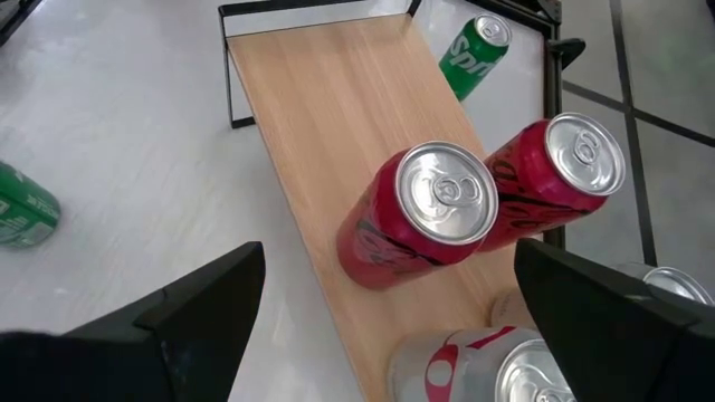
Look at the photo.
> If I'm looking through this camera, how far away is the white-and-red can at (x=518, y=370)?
around 6.4 inches
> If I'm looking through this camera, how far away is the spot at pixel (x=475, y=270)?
around 12.2 inches
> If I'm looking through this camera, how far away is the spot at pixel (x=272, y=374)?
around 14.6 inches
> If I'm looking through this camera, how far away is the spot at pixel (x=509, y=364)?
around 6.4 inches
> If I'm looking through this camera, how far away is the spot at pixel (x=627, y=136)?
around 72.1 inches
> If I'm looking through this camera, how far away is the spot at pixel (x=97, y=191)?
around 15.4 inches
